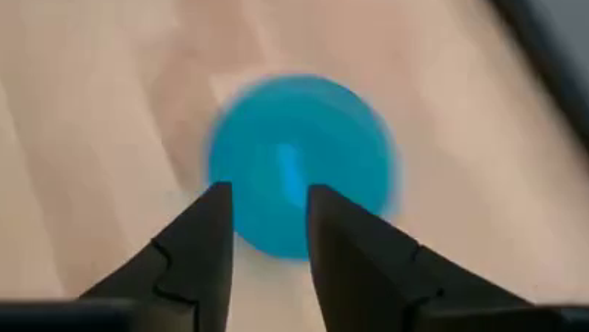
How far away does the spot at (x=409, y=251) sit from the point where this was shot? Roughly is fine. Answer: 8 cm.
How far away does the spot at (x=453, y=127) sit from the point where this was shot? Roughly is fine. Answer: 38 cm.
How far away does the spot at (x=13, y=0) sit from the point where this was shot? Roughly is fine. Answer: 33 cm.
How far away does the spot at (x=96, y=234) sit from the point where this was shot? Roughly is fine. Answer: 31 cm.
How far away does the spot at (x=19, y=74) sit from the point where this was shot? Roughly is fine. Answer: 32 cm.
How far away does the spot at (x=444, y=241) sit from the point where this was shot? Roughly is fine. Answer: 35 cm.
